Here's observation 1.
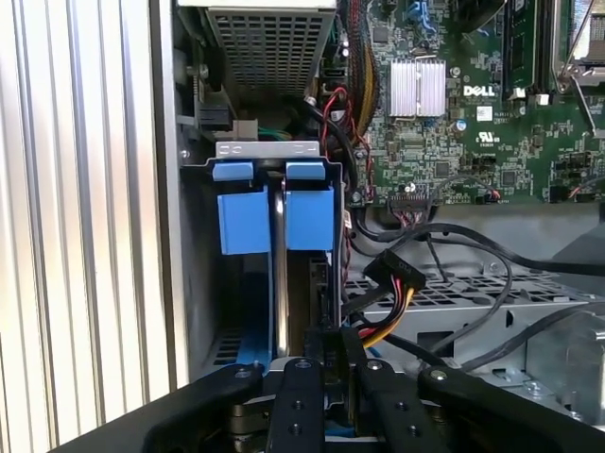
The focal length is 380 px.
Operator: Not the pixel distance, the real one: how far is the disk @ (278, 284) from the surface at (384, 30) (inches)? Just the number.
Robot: 8.9
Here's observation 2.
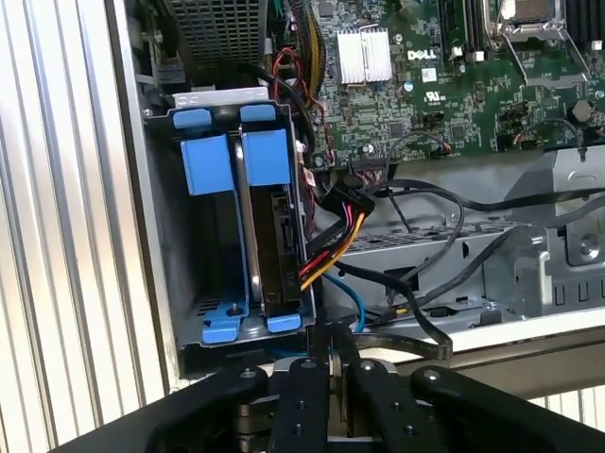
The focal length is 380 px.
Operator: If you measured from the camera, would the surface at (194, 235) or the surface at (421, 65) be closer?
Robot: surface at (194, 235)
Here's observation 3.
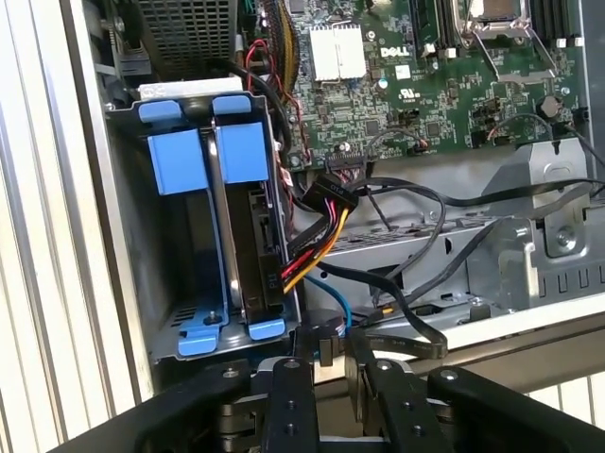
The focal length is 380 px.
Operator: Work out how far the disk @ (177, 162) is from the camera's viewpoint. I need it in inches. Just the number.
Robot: 6.4
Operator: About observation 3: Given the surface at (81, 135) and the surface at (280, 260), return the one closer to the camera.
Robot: surface at (280, 260)
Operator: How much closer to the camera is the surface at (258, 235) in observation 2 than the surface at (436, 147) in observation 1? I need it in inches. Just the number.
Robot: 4.4
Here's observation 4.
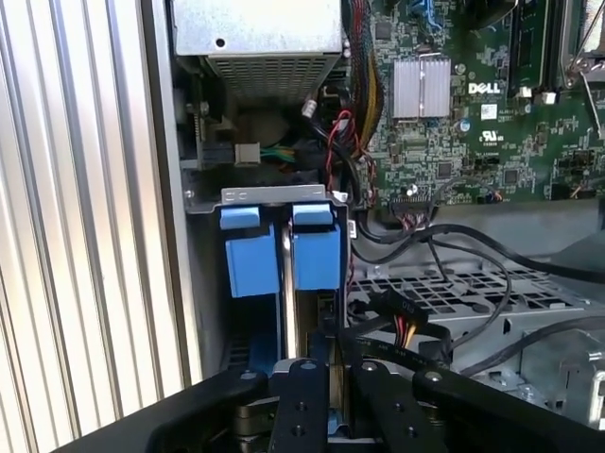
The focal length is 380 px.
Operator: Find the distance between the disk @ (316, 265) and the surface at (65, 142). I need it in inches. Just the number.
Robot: 9.7
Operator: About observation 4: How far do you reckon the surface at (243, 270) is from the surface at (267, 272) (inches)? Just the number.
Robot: 0.4
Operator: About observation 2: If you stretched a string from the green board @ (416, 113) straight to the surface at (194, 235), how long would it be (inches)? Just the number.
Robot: 8.5
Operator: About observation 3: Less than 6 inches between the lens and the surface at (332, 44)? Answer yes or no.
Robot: no
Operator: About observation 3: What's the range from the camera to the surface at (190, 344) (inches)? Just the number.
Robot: 6.4
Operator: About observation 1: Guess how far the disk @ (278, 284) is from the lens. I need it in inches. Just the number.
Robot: 6.8
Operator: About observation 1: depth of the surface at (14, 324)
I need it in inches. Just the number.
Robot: 12.3
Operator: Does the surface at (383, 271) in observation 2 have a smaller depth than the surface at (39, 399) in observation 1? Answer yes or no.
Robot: yes
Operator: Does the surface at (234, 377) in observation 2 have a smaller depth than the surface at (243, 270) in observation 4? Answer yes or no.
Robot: yes
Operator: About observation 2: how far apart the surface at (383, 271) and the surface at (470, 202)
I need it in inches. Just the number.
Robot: 5.3
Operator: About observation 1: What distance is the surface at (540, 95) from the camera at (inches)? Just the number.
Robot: 11.4
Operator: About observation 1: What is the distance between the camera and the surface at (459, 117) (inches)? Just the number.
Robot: 11.8
